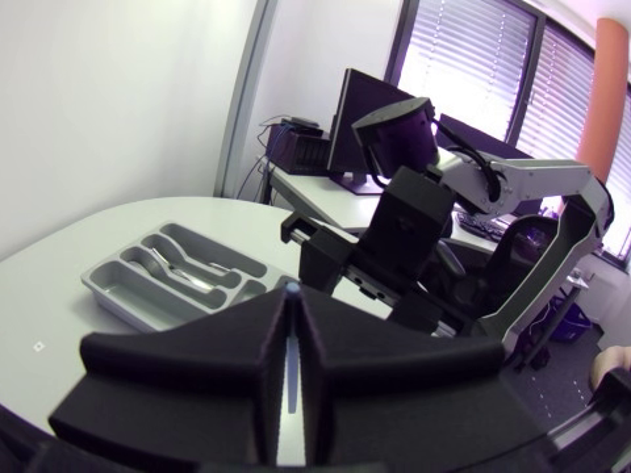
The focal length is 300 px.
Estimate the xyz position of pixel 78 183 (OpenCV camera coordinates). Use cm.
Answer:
(-59.7, -12.4, 57.0)

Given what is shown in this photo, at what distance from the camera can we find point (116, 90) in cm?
57.3

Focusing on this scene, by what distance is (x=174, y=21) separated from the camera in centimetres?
63.9

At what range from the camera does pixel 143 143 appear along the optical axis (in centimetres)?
77.2

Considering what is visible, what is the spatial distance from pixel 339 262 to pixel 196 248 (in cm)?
51.5

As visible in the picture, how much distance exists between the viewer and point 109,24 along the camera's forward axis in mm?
439

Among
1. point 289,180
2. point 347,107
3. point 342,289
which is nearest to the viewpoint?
point 342,289

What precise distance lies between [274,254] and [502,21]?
8.641ft

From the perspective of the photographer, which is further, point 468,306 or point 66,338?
point 468,306

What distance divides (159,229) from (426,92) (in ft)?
6.980

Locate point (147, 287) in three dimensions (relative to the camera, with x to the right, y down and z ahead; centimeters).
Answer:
(-28.9, 9.3, 45.7)

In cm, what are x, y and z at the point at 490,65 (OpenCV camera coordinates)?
(147.1, -134.7, 182.4)

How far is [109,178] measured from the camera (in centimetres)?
68.1

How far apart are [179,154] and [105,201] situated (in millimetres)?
369

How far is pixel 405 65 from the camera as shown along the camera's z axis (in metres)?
1.909

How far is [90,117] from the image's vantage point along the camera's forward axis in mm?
530

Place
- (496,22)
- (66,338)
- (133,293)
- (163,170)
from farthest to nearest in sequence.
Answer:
1. (496,22)
2. (163,170)
3. (133,293)
4. (66,338)

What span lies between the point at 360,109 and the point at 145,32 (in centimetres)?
91.2

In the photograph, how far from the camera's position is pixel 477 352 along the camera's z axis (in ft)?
0.137

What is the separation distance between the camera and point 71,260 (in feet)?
1.544

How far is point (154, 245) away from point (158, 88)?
20.06 inches

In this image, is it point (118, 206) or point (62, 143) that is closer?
point (62, 143)

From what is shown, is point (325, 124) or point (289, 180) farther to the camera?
point (325, 124)
